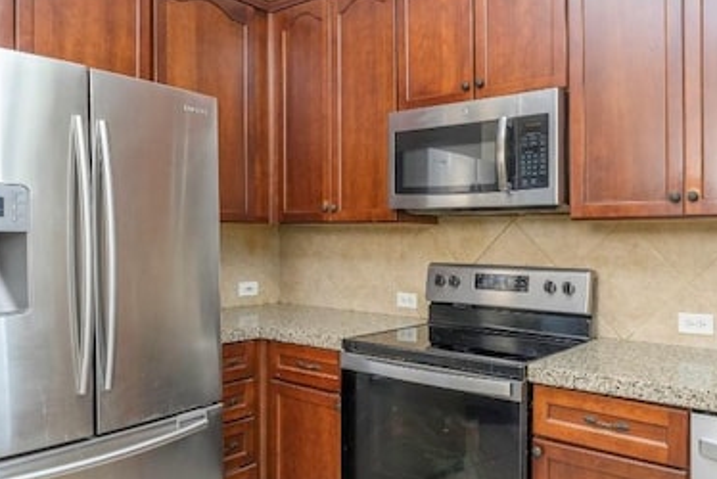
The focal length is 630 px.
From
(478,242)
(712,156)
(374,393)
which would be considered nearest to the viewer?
(712,156)

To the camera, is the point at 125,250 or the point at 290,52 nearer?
the point at 125,250

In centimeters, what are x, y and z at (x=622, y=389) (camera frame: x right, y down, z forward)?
(71, 41, 163)

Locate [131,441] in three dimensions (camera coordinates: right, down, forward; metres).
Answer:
(-0.68, 0.61, 1.94)

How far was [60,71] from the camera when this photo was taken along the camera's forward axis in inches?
70.9

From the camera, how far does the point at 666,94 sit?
6.10 ft

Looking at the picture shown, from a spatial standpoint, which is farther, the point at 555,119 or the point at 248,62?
the point at 248,62

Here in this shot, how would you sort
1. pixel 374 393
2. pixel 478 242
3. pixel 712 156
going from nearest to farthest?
pixel 712 156, pixel 374 393, pixel 478 242

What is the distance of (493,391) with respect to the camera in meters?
1.84

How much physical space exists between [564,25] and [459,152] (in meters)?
0.55

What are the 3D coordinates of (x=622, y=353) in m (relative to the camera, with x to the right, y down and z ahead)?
(0.85, 0.37, 1.96)

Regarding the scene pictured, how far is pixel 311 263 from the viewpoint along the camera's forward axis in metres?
3.29

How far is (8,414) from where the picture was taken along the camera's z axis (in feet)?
5.51

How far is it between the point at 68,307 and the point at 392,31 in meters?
1.59

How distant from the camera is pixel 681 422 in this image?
1.54 metres

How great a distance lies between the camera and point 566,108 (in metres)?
2.08

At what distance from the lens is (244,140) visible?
9.54 ft

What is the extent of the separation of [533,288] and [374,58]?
1.14 metres

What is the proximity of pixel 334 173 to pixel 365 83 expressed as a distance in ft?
1.33

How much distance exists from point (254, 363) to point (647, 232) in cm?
163

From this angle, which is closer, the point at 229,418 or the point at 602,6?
the point at 602,6

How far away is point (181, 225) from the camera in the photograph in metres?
2.07

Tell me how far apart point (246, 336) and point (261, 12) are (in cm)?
150
